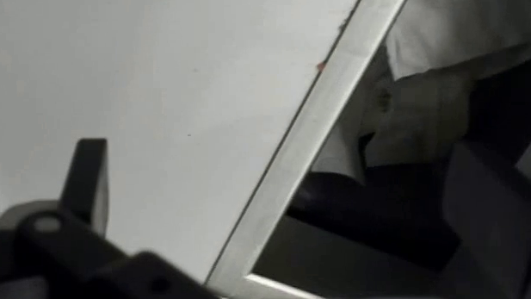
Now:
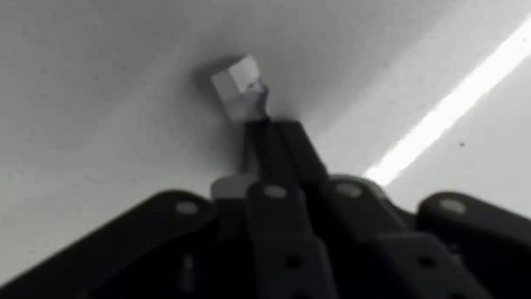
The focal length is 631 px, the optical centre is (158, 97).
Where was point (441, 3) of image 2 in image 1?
[140, 65]
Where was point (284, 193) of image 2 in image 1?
on the gripper
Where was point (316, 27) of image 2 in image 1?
[77, 98]
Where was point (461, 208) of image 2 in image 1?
on the gripper
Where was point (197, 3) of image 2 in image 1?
[7, 106]
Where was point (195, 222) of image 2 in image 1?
on the gripper
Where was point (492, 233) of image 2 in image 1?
on the gripper
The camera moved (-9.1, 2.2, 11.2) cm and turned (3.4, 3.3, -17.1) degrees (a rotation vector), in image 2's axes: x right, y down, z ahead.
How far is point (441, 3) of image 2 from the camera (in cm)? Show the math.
Same point in image 1: (140, 65)
Lens distortion: small
With the camera's turn undone = (140, 65) rotated by (-3.4, -3.3, 17.1) degrees = (109, 93)
Parallax in x = 109 - 441 = -332 px
Pixels from centre = 109 - 158 = -49 px
Depth = (focal length × move right - pixels from centre × move ahead) / parallax = (631 × (-9.1) - (-49) × 11.2) / (-332) = (-5742.1 - (-548.8)) / (-332) = -5193.3 / (-332) = 15.6 cm
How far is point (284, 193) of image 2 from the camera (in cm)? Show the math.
Same point in image 1: it moves with the camera, so can't triangulate
Depth ≈ 12.6 cm
